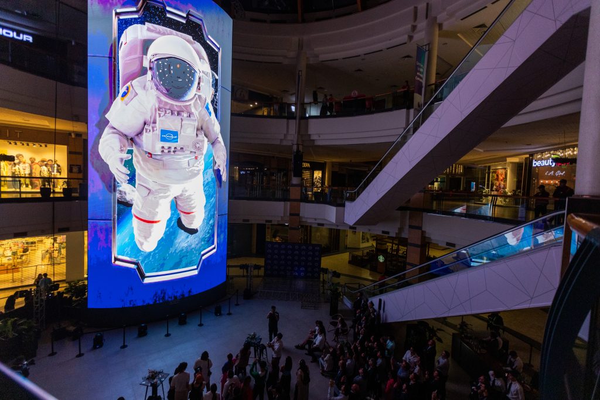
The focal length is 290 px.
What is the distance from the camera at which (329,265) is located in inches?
752

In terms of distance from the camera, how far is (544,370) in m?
2.28

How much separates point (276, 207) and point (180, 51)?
834cm

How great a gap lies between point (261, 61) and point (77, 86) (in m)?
8.07

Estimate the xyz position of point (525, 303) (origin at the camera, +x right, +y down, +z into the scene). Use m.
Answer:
(4.13, 1.90, 5.39)

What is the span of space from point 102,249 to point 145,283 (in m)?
1.68

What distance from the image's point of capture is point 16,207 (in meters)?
8.64

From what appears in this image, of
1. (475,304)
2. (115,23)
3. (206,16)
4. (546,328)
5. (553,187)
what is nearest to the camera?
(546,328)

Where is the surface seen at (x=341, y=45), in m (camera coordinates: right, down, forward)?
(1.96, -7.19, 13.77)

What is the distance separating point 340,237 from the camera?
2269cm

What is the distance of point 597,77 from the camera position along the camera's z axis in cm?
337

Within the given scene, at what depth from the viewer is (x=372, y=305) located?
30.8ft

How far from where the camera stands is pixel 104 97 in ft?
28.2

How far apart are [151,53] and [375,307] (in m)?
10.8

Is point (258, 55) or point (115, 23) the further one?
point (258, 55)

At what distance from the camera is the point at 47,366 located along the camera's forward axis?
7395 millimetres

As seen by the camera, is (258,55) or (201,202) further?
(258,55)

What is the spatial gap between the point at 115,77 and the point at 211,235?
5871 mm

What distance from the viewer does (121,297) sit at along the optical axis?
30.4 ft

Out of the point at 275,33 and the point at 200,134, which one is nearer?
the point at 200,134

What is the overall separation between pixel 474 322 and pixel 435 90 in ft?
28.5

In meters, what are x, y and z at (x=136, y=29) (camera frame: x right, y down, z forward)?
(-4.85, -5.05, 8.73)

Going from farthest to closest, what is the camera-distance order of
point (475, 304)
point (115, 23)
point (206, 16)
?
point (206, 16)
point (115, 23)
point (475, 304)
